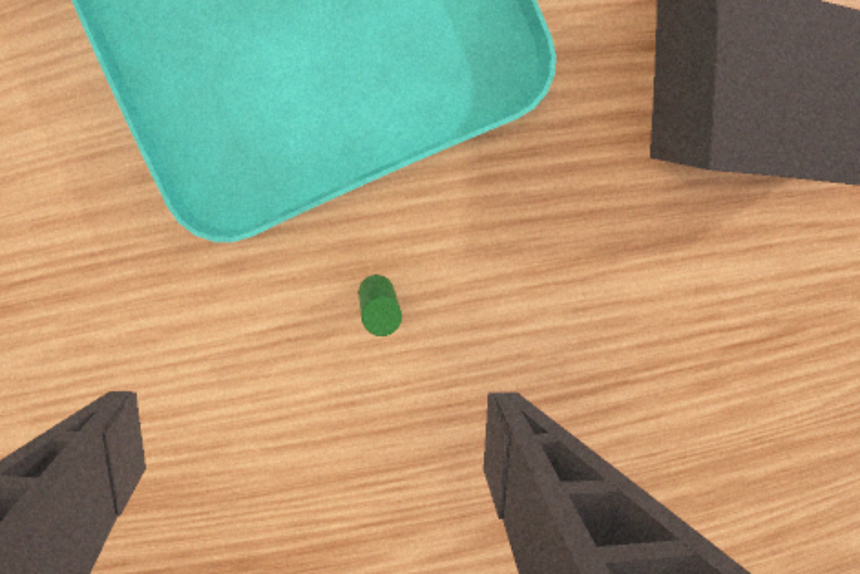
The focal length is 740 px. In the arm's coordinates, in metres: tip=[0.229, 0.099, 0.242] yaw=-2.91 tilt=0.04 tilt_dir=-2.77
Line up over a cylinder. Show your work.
Cylinder: at (378, 306)
Going straight down, the gripper lands at: (327, 214)
Offset right in the picture ~ 0.027 m
Offset up in the picture ~ -0.039 m
Picture right, in the arm's axes = (cos(yaw), sin(yaw)) = (cos(-2.91), sin(-2.91)) = (-0.973, -0.230)
Picture up, in the arm's axes = (-sin(yaw), cos(yaw)) = (0.230, -0.973)
Move = offset right * picture right + offset up * picture up = 0.027 * (-0.973, -0.230) + (-0.039) * (0.230, -0.973) = (-0.035, 0.032) m
New position = tip + move = (0.229, 0.099) + (-0.035, 0.032) = (0.194, 0.131) m
Length of the move = sqrt((-0.035)**2 + 0.032**2) = 0.047 m
Already lined up (within 0.02 m)? 0.047 >= 0.02, so no
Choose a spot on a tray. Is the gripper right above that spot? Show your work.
Tray: at (298, 41)
Going straight down, the gripper lands at: (327, 214)
Offset right in the picture ~ -0.016 m
Offset up in the picture ~ 0.097 m
Picture right, in the arm's axes = (cos(yaw), sin(yaw)) = (cos(-2.91), sin(-2.91)) = (-0.973, -0.230)
Picture up, in the arm's axes = (-sin(yaw), cos(yaw)) = (0.230, -0.973)
Move = offset right * picture right + offset up * picture up = -0.016 * (-0.973, -0.230) + 0.097 * (0.230, -0.973) = (0.038, -0.091) m
New position = tip + move = (0.229, 0.099) + (0.038, -0.091) = (0.267, 0.008) m
Length of the move = sqrt(0.038**2 + (-0.091)**2) = 0.099 m
Lined up (within 0.02 m)? 0.099 >= 0.02, so no
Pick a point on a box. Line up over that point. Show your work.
Box: at (765, 83)
Going straight down, the gripper lands at: (327, 214)
Offset right in the picture ~ 0.223 m
Offset up in the picture ~ 0.086 m
Picture right, in the arm's axes = (cos(yaw), sin(yaw)) = (cos(-2.91), sin(-2.91)) = (-0.973, -0.230)
Picture up, in the arm's axes = (-sin(yaw), cos(yaw)) = (0.230, -0.973)
Move = offset right * picture right + offset up * picture up = 0.223 * (-0.973, -0.230) + 0.086 * (0.230, -0.973) = (-0.197, -0.135) m
New position = tip + move = (0.229, 0.099) + (-0.197, -0.135) = (0.032, -0.036) m
Length of the move = sqrt((-0.197)**2 + (-0.135)**2) = 0.239 m
Already lined up (within 0.02 m)? 0.239 >= 0.02, so no
